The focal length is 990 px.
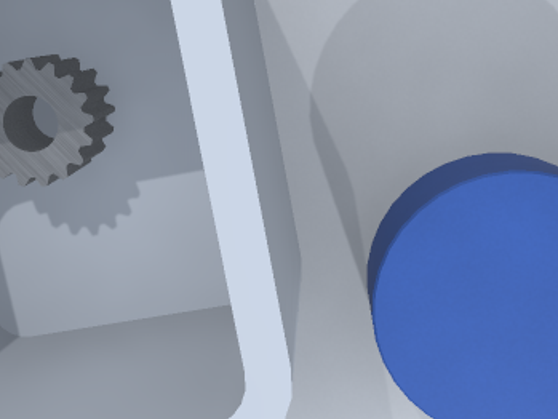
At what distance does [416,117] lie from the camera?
0.223 meters

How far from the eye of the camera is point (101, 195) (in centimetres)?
22.7

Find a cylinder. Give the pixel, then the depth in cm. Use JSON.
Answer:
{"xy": [510, 298], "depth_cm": 20.3}

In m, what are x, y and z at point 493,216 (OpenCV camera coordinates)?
(0.043, 0.001, 0.200)

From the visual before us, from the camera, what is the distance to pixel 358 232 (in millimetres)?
229

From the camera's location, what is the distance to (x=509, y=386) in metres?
0.207

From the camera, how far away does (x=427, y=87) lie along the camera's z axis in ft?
0.728

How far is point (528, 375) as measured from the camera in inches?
8.13

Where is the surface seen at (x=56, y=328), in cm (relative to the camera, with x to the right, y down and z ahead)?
(-5.3, 2.8, 23.3)

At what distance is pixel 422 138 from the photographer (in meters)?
0.224

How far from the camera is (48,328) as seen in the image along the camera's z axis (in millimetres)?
234

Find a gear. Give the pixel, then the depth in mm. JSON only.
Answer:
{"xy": [19, 128], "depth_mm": 213}
